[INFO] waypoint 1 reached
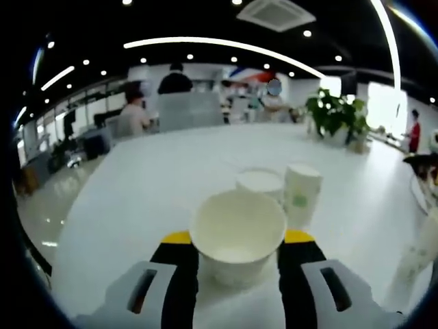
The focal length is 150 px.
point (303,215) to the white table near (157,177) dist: 31.5 cm.
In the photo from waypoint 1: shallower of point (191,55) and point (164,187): Point (164,187).
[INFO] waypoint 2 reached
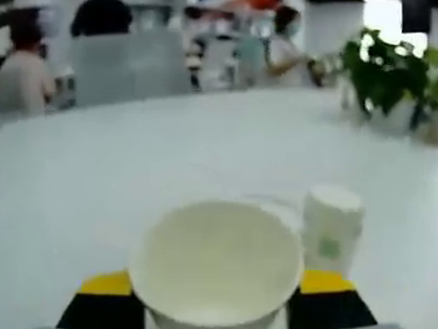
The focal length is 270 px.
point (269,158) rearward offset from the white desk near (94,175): 8.4 cm.
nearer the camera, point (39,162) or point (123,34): Point (39,162).
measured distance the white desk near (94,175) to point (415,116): 87.8 cm.
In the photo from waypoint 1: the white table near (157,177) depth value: 31.8 cm.
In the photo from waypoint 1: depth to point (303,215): 17.7 cm.
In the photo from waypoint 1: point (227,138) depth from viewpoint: 66.1 cm.
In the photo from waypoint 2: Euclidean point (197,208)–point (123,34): 95.6 cm.
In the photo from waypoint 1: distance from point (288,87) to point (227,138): 691.6 cm.
